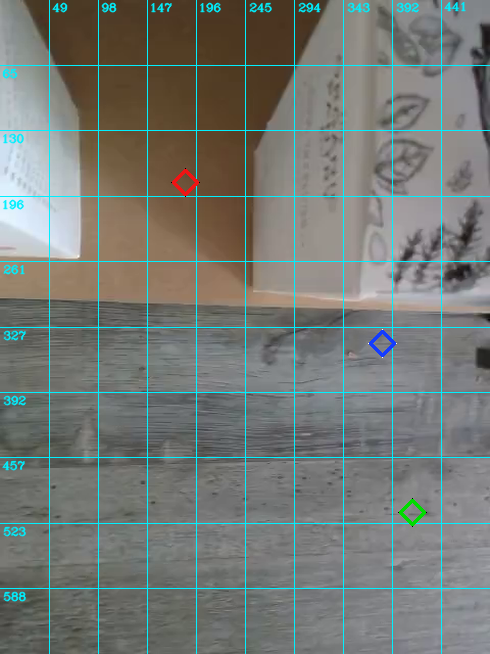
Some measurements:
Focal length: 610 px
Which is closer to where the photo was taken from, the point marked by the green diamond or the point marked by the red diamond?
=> point marked by the red diamond
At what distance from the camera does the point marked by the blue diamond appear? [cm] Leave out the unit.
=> 37.1
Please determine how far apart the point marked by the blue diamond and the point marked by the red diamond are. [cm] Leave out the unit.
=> 16.0
